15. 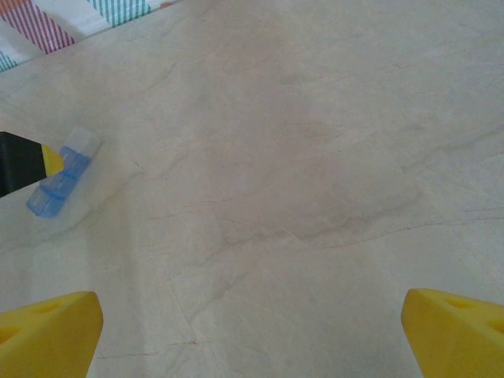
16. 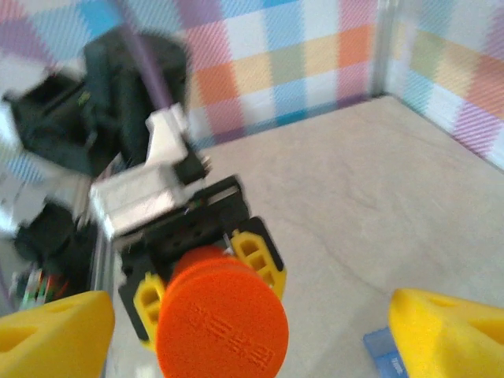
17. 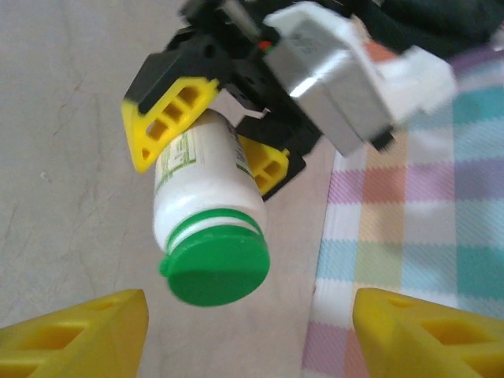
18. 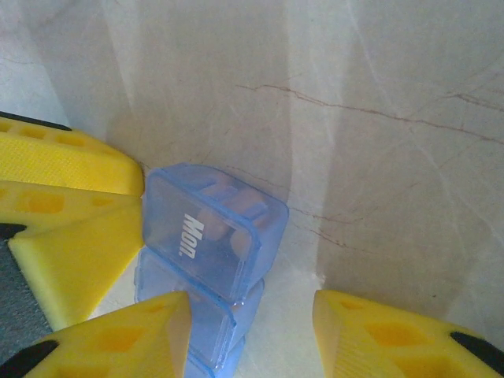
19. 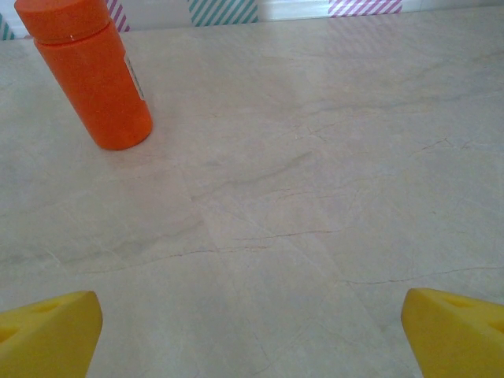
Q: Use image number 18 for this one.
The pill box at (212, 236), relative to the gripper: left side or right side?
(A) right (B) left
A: (B)
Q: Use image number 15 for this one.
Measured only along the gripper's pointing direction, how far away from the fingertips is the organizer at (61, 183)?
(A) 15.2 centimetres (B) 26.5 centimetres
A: (B)
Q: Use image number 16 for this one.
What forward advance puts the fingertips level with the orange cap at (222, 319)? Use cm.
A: 1.5 centimetres
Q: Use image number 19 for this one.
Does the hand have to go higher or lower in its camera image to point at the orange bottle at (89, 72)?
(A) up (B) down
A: (A)
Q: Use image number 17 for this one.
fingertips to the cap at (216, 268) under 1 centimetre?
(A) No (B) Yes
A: (A)
